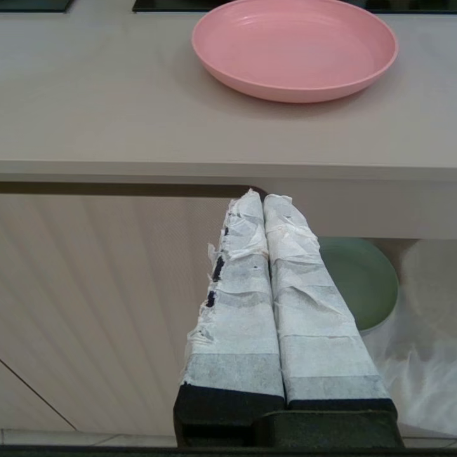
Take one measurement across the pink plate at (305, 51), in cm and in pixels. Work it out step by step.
True size ≈ 18.5 cm
Endpoints: (195, 51), (397, 51)
Apparent size = 397 - 195 = 202 px
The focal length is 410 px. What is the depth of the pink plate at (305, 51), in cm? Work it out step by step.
Depth = focal length × true size / apparent size = 410 × 18.5 / 202 = 37.5 cm
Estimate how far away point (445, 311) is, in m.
0.69
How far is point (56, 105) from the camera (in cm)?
36.3
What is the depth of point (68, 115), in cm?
35.1
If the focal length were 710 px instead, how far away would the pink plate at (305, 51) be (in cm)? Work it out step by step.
Depth = focal length × true size / apparent size = 710 × 18.5 / 202 = 65.0 cm
